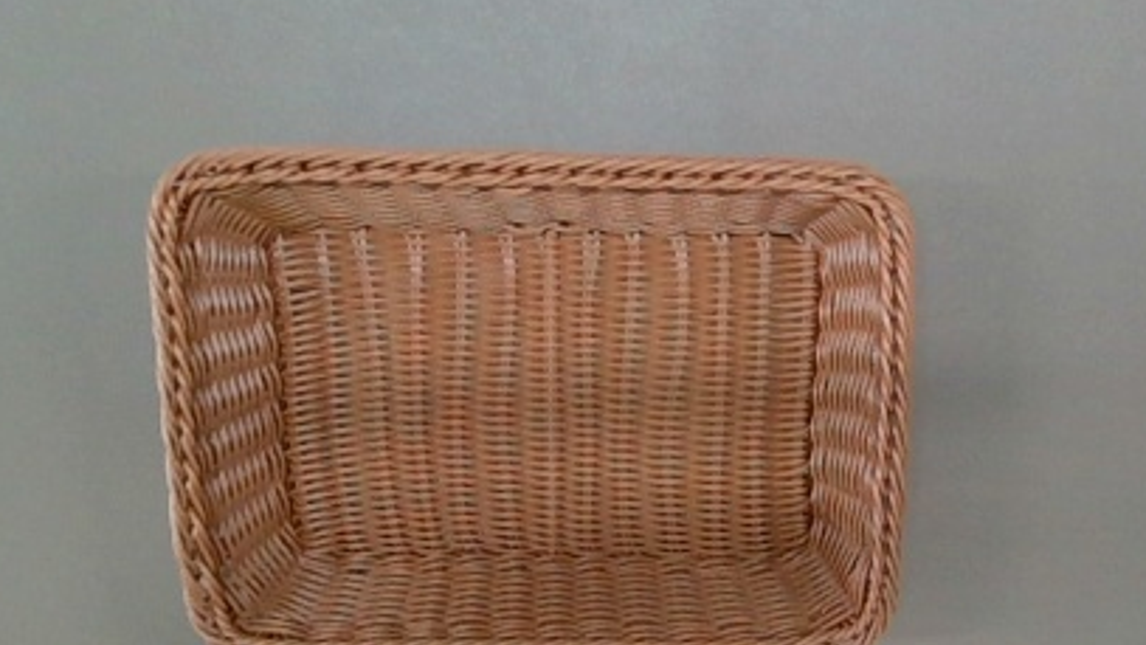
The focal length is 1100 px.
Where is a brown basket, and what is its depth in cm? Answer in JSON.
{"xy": [530, 170], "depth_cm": 48.5}
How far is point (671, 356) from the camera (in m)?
0.562
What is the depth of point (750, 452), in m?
0.575
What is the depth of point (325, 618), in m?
0.539
